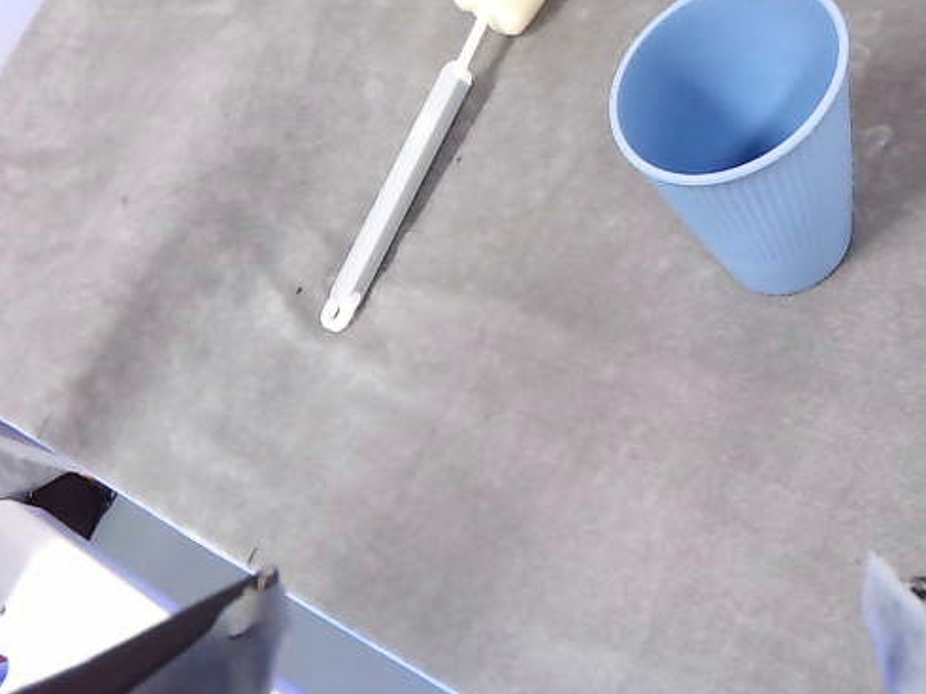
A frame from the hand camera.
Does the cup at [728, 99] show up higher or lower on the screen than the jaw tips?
higher

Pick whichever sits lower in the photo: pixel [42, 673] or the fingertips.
pixel [42, 673]

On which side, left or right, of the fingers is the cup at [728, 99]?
right

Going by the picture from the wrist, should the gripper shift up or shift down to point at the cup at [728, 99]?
up

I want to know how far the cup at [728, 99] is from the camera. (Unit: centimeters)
34.7

